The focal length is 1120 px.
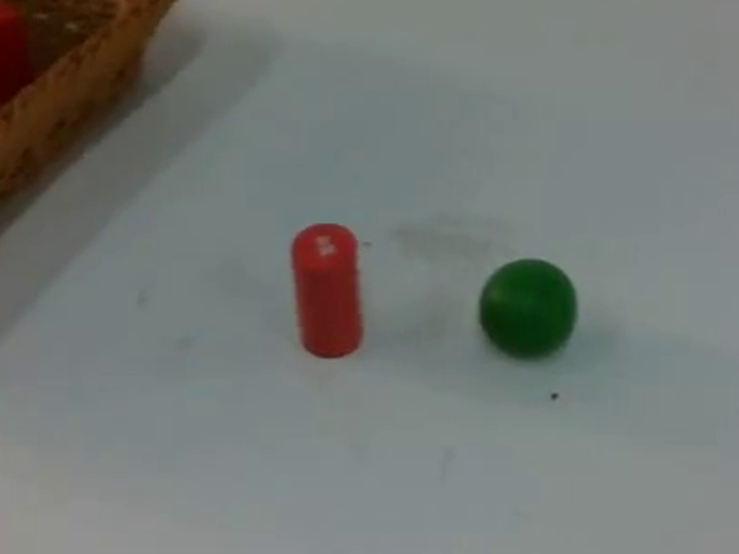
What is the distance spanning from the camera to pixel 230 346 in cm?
51.7

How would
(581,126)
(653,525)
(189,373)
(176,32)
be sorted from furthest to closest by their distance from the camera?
(176,32) → (581,126) → (189,373) → (653,525)

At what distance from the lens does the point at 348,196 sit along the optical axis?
0.59 m

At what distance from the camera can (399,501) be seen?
45.3 cm

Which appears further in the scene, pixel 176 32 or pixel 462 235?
pixel 176 32

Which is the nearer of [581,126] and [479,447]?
[479,447]

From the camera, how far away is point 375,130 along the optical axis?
0.63m

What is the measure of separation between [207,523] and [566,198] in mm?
255

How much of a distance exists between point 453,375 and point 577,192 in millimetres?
141

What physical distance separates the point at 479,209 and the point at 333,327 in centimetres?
12.3

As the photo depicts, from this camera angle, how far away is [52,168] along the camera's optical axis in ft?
2.01

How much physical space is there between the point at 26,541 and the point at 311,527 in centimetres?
11.3

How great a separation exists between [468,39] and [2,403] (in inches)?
13.83

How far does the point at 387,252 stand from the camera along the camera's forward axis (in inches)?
22.02

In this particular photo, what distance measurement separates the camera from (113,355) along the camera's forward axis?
51.6cm

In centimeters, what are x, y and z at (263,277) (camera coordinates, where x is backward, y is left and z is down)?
(-54.9, 5.2, 0.1)

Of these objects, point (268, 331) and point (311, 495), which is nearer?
point (311, 495)

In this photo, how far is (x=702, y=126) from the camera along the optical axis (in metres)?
0.62

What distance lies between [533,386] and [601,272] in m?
0.08

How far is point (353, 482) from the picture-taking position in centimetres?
46.1

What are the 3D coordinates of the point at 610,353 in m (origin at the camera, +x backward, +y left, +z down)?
(-0.506, -0.109, 0.035)

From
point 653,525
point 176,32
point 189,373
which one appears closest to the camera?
point 653,525

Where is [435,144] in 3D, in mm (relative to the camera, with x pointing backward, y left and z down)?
(-618, -36, -72)
